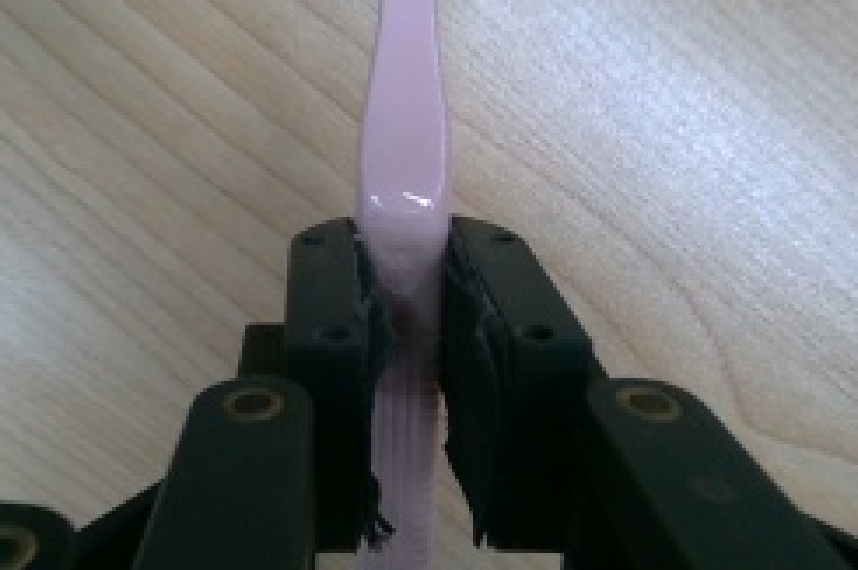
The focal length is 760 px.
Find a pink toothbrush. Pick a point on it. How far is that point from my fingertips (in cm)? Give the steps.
Where the fingertips would meet: at (395, 281), depth ≈ 11.2 cm
Pink toothbrush: at (404, 82), depth ≈ 10.6 cm
Forward = object depth − fingertip depth = 10.6 − 11.2 = -0.6 cm
Right of the fingertips ≈ 0.1 cm
Down from the fingertips ≈ -2.8 cm
Straight-line distance = √(forward² + right² + down²) = √((-0.6)² + 0.1² + (-2.8)²) = 2.9 cm
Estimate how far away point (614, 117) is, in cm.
14.6
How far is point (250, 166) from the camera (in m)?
0.16
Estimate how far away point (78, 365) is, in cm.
16.5
